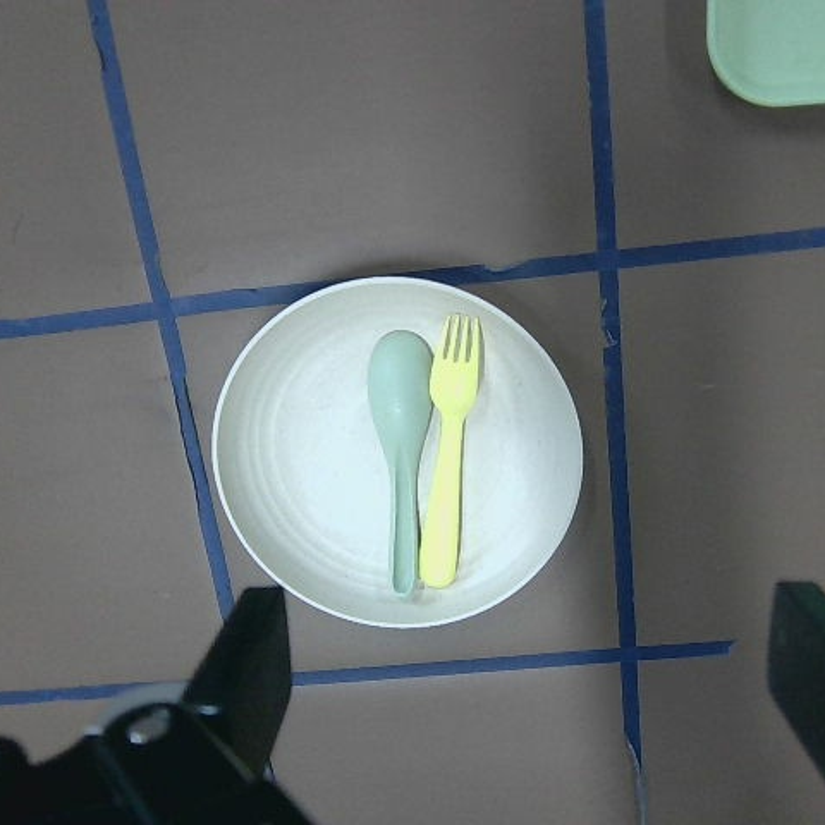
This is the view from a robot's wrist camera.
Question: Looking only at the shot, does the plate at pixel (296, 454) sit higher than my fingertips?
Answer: yes

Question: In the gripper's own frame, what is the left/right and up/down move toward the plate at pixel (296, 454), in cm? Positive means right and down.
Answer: -11.7, 4.8

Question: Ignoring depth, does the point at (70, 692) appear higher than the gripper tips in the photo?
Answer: no

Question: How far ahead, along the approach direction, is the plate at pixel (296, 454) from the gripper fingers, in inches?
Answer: 11.5

